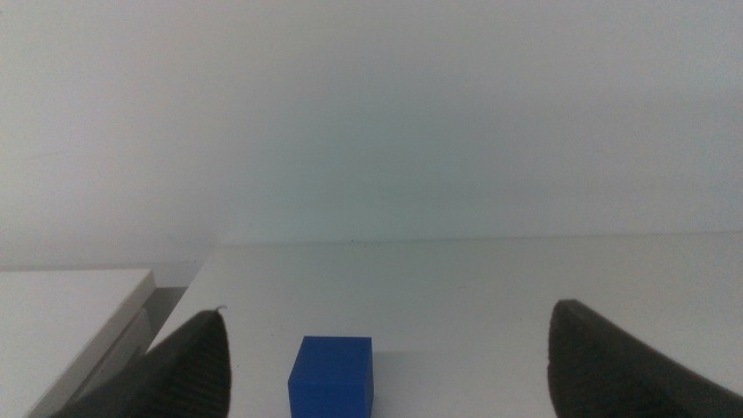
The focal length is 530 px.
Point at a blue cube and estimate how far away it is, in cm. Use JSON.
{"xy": [331, 381], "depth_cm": 33.1}
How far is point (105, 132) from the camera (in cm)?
59.8
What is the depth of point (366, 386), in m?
0.338
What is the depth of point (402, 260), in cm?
59.6
